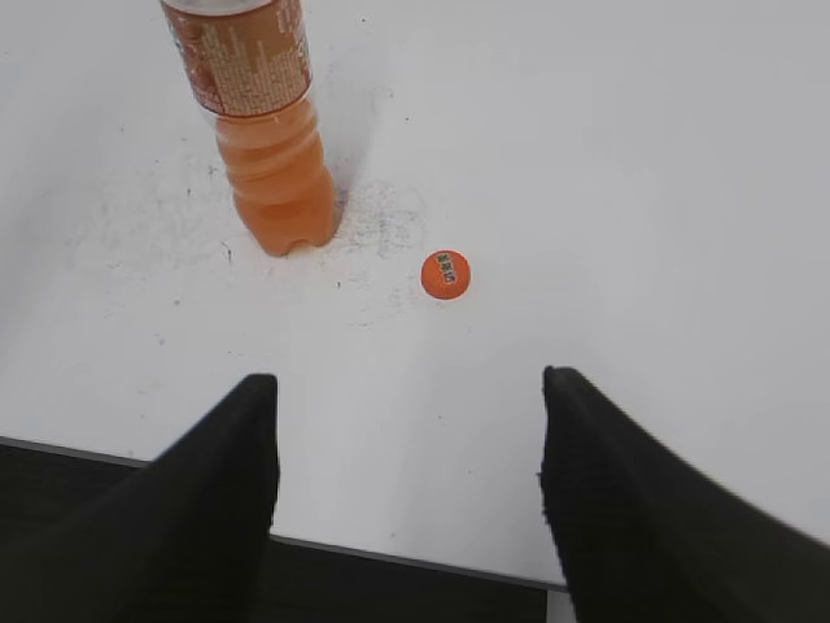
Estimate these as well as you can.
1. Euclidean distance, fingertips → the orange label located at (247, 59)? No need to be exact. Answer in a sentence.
Measured at the fingertips, my distance to the orange label located at (247, 59) is 21 cm.
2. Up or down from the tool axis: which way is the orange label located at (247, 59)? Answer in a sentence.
For pointing at the orange label located at (247, 59), the required vertical shift in the gripper's frame is up.
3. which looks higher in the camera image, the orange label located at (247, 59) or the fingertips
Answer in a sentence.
The orange label located at (247, 59) is higher in the camera image.
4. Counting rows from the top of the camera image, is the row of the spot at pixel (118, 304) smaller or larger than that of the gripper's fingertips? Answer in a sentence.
The row number is smaller for the spot at pixel (118, 304).
